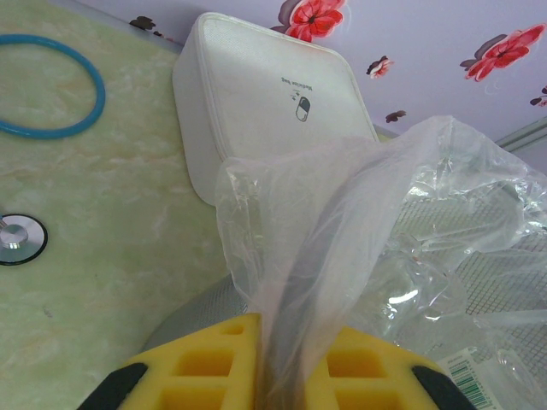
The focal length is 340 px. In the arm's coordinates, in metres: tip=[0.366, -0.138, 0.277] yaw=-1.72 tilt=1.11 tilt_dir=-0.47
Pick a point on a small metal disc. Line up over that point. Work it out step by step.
Small metal disc: pixel (23, 237)
Going straight down, the gripper lands at: (277, 309)
Offset right in the image ≈ -0.095 m
Offset up in the image ≈ 0.089 m
Image right, in the arm's axes = (cos(yaw), sin(yaw)) = (cos(-1.72), sin(-1.72)) = (-0.149, -0.989)
Image up, in the arm's axes = (-sin(yaw), cos(yaw)) = (0.989, -0.149)
Move = offset right · image right + offset up · image up = -0.095 · (-0.149, -0.989) + 0.089 · (0.989, -0.149) = (0.102, 0.081) m
Target = tip + move = (0.366, -0.138) + (0.102, 0.081) = (0.468, -0.057) m
Length of the move = √(0.102² + 0.081²) = 0.130 m
Lined up before moving (within 0.02 m)? 0.130 ≥ 0.02, so no
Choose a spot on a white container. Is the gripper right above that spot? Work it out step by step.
White container: pixel (261, 93)
Going straight down, the gripper lands at: (277, 309)
Offset right in the image ≈ 0.077 m (measured in the arm's xy plane; from this camera angle, the point appears left of the landing spot)
Offset up in the image ≈ 0.279 m
Image right, in the arm's axes = (cos(yaw), sin(yaw)) = (cos(-1.72), sin(-1.72)) = (-0.149, -0.989)
Image up, in the arm's axes = (-sin(yaw), cos(yaw)) = (0.989, -0.149)
Move = offset right · image right + offset up · image up = 0.077 · (-0.149, -0.989) + 0.279 · (0.989, -0.149) = (0.264, -0.118) m
Target = tip + move = (0.366, -0.138) + (0.264, -0.118) = (0.630, -0.256) m
Length of the move = √(0.264² + (-0.118)²) = 0.289 m
Lined up (within 0.02 m)? 0.289 ≥ 0.02, so no
